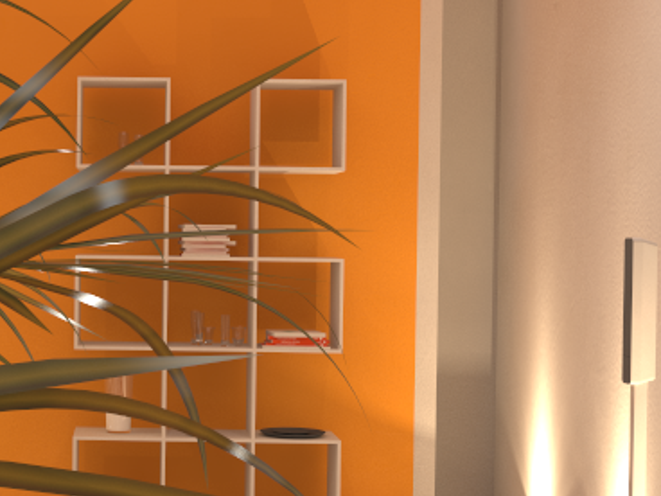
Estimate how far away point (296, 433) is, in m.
7.15
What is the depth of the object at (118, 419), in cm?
718.8
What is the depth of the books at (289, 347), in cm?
711.2
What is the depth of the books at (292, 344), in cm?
711.1
